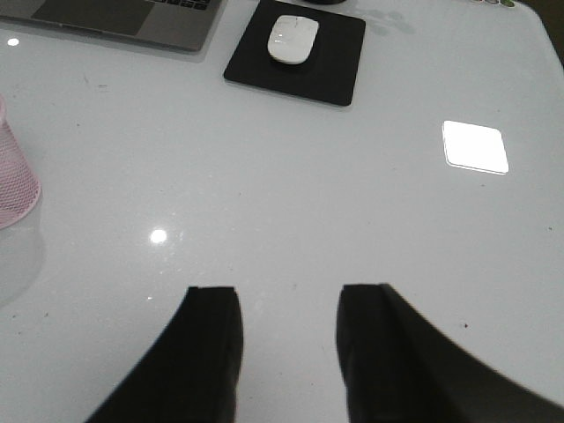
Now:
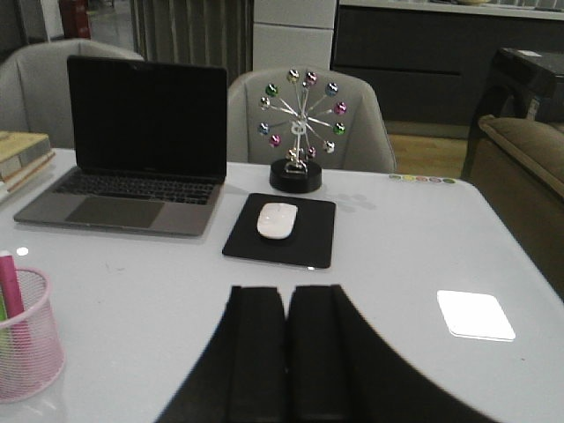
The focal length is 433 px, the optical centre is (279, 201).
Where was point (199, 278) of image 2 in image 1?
[196, 106]
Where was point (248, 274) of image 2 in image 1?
[254, 107]
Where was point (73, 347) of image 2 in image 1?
[50, 176]
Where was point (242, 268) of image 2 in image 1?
[247, 97]
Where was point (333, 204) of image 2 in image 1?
[363, 23]
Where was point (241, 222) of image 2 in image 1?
[249, 38]
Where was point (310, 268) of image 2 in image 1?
[327, 104]
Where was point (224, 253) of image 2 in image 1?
[226, 77]
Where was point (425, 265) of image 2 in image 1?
[462, 111]
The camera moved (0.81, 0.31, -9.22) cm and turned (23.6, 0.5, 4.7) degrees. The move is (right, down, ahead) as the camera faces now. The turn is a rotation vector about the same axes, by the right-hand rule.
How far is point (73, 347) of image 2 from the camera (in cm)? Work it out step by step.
In image 1: (50, 176)
Lens distortion: small
With the camera's turn undone = (50, 176) rotated by (-23.6, -0.5, -4.7) degrees = (34, 383)
Parallax in x = 34 − 73 = -39 px
Pixels from centre = 34 − 279 = -245 px
Depth = (focal length × move right − pixels from centre × move ahead) / parallax = (433 × 0.81 − (-245) × (-9.22)) / (-39) = (350.73 − 2258.9) / (-39) = -1908.17 / (-39) = 48.9 cm
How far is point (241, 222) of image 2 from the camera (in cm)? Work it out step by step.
In image 1: (249, 38)
Lens distortion: small
With the camera's turn undone = (249, 38) rotated by (-23.6, -0.5, -4.7) degrees = (242, 226)
Parallax in y = 226 − 222 = 4 px, too small to triangulate
Depth ≈ 73.3 cm
